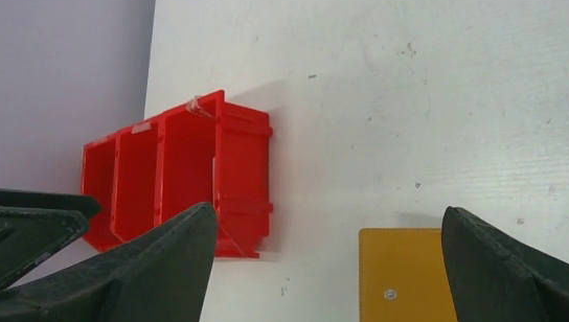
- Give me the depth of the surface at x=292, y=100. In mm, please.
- 528 mm from the camera.
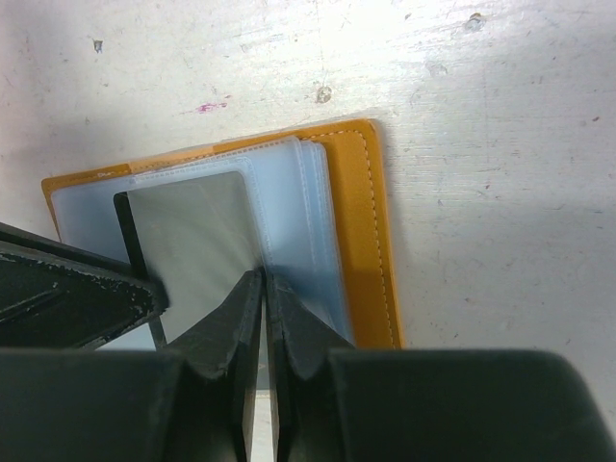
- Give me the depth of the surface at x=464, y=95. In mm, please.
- 113 mm from the camera.
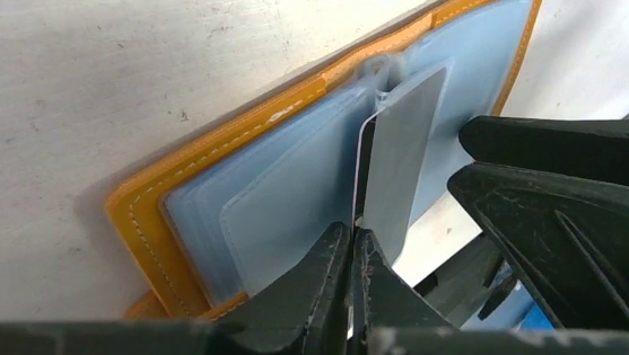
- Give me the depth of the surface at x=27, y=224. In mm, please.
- 99 mm from the camera.
